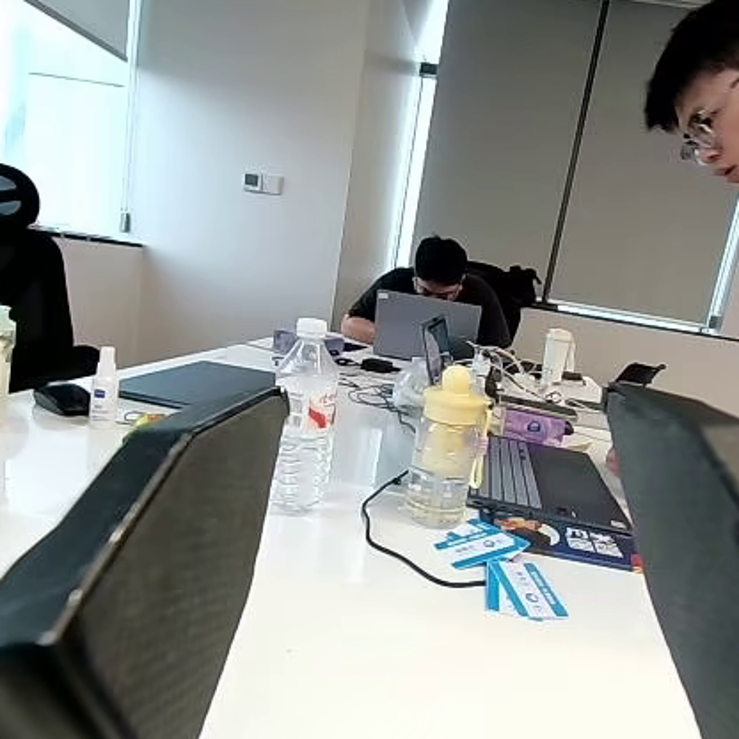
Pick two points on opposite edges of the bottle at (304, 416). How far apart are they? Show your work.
Actual size ≈ 21.7 cm
Edge pixels: (299, 513), (310, 318)
Size in the image = √((310 − 299)² + (513 − 318)²) = 195 px
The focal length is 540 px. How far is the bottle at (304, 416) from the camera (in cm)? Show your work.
Depth = focal length × actual size / size in the image = 540 × 21.7 / 195 = 60.1 cm
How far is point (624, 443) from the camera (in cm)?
9.3
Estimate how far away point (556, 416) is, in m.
1.145
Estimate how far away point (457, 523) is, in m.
0.646
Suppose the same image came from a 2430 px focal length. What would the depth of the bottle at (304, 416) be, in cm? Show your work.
Depth = focal length × actual size / size in the image = 2430 × 21.7 / 195 = 270.4 cm
